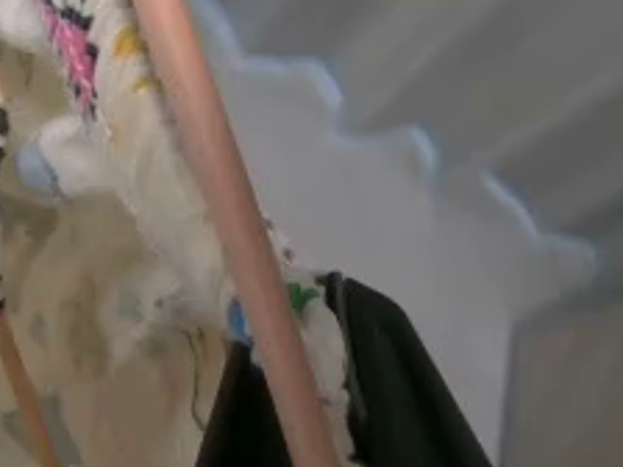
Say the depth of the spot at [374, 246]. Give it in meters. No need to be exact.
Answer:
1.49 m, roughly.
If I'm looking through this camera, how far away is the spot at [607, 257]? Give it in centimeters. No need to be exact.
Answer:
That's 171 cm.
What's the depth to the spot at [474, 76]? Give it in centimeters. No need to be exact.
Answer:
145 cm.
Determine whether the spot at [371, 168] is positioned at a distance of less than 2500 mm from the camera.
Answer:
yes
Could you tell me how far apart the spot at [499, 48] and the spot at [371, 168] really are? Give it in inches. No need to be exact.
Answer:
About 11 in apart.
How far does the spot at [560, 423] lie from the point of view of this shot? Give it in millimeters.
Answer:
I'd estimate 1436 mm.
